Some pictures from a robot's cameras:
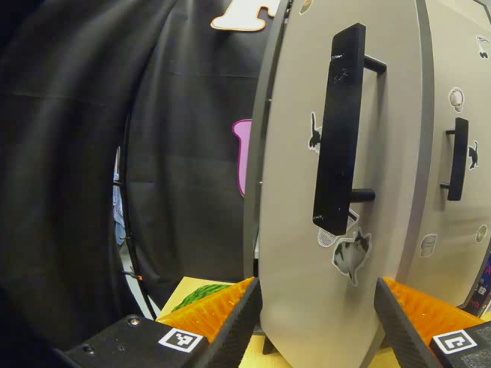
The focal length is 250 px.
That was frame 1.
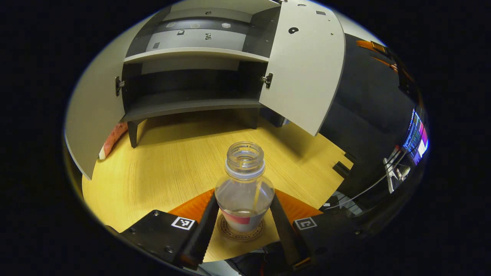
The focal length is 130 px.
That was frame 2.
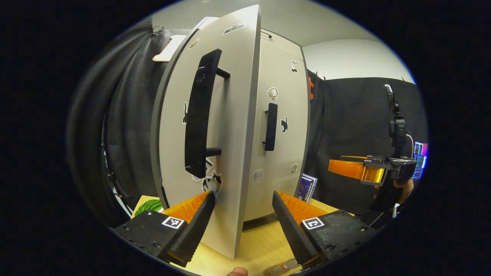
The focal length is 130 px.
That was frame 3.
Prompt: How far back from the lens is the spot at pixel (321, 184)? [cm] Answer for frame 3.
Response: Somewhere near 89.7 centimetres.

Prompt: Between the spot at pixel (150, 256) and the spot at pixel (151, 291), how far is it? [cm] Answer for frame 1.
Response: 15.4 centimetres or so.

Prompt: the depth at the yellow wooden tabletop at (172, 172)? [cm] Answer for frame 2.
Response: It's about 24.9 centimetres away.

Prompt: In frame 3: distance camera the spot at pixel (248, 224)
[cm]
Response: About 43.6 centimetres.

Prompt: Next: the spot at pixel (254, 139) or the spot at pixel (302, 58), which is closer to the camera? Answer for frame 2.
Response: The spot at pixel (302, 58), by the look of it.

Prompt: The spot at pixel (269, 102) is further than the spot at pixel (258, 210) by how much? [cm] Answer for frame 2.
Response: Something like 26.6 centimetres.

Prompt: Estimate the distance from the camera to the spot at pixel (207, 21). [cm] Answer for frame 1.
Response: It's about 54.4 centimetres away.

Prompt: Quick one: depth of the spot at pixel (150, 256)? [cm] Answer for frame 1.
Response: It's about 66.9 centimetres away.

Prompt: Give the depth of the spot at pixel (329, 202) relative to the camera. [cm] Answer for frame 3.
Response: Around 81.9 centimetres.

